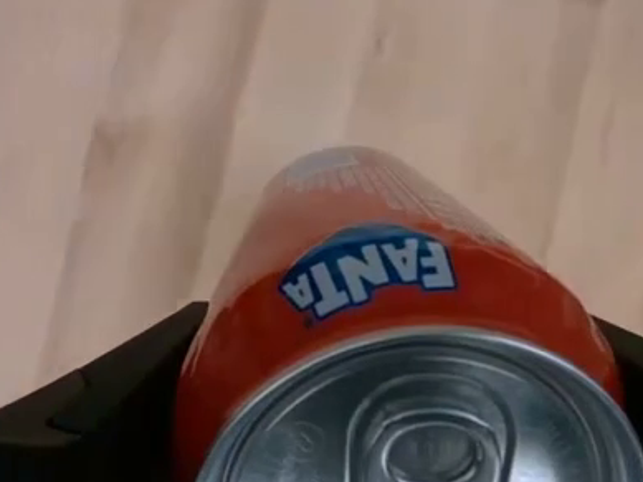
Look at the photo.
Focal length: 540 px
More than 0.03 metres between the camera and the orange Fanta can near x=404, y=340? (yes/no) yes
More than 0.04 metres between the camera and the point at x=567, y=408? (yes/no) yes
More than 0.5 metres between the camera and the point at x=630, y=198? (yes/no) no
More than 0.088 metres between the camera and the point at x=420, y=103? (yes/no) yes
More than 0.03 metres between the camera and the point at x=614, y=410? (yes/no) yes
More than 0.1 metres between the camera and the point at x=361, y=266? (yes/no) no
